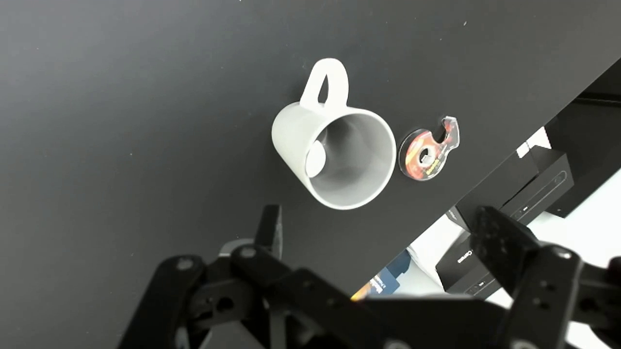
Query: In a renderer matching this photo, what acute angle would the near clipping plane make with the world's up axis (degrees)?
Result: 62
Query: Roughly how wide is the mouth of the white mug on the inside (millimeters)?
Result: 79
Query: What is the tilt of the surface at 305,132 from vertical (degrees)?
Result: 4
